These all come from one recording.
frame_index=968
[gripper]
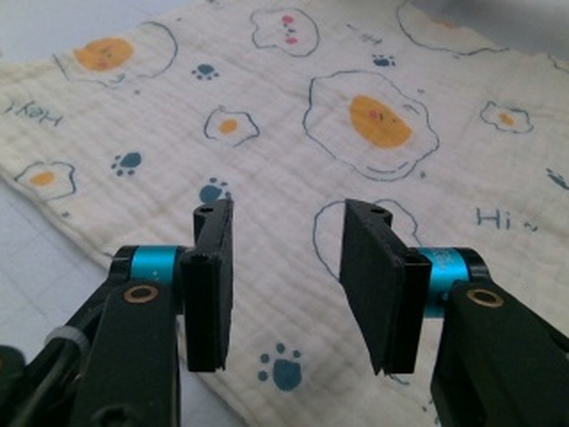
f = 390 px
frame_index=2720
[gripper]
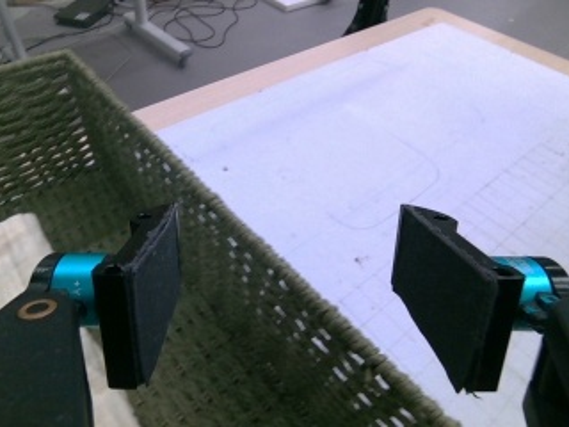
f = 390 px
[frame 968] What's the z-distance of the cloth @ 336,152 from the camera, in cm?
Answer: 19.9
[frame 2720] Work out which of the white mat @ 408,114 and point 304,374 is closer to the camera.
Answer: point 304,374
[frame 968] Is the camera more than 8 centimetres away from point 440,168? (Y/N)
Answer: Y
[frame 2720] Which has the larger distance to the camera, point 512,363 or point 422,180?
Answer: point 422,180
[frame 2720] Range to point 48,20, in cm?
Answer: 187.9
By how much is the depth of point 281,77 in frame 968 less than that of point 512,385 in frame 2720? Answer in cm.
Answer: 3.7
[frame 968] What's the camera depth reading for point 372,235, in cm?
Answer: 8.7
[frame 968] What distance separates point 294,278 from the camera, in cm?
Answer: 15.0
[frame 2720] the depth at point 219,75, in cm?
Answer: 169.5
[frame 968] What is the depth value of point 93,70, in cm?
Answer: 22.6
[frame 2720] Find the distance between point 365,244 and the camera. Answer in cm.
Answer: 34.1
